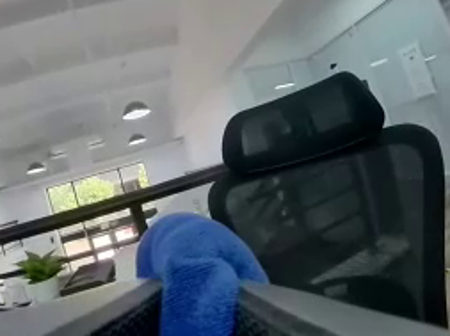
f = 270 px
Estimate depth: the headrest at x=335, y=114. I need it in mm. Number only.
525
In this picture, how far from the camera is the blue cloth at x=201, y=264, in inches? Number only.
3.5
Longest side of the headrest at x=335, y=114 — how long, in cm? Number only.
34.4
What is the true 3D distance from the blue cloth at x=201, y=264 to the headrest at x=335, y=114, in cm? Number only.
53.9
